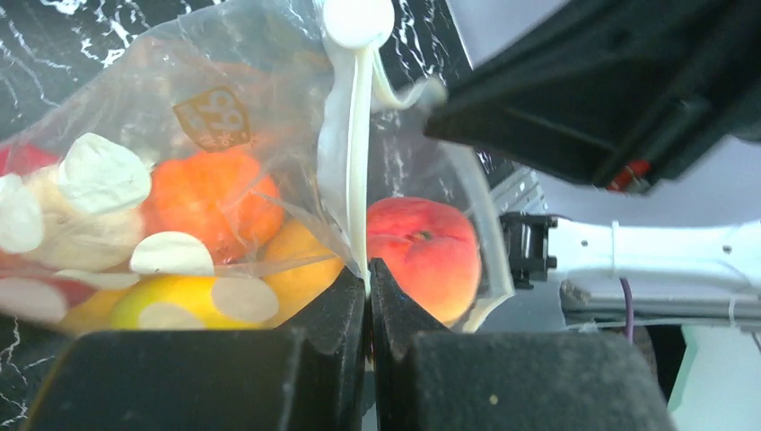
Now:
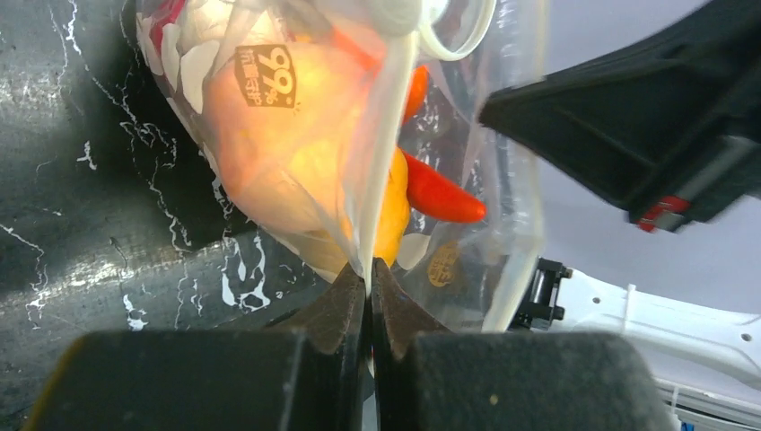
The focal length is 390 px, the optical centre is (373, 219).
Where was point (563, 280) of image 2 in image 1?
[550, 231]
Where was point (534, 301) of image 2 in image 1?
[525, 256]
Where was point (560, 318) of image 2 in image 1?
[554, 266]
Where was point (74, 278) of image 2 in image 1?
hidden
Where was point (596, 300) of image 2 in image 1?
[584, 243]
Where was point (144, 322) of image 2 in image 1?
hidden
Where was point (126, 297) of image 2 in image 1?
hidden
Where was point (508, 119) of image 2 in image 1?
moved
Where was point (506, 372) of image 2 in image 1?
on the gripper
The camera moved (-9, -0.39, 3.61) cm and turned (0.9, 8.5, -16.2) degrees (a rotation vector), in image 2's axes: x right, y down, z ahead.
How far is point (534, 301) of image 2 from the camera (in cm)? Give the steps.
Match in image 1: (525, 256)
Lens distortion: small
With the camera's turn undone = (525, 256) rotated by (-0.9, -8.5, 16.2) degrees = (446, 292)
Shift in x = 446 − 534 = -88 px
Pixels from centre = 446 − 373 = 73 px
Depth = (focal length × move right − pixels from centre × move ahead) / shift = (390 × (-9) − 73 × 3.61) / (-88) = (-3510 − 263.53) / (-88) = -3773.53 / (-88) = 42.9 cm
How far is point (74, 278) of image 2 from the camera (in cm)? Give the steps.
Match in image 1: hidden, so can't triangulate
Depth by eye ≈ 22.1 cm
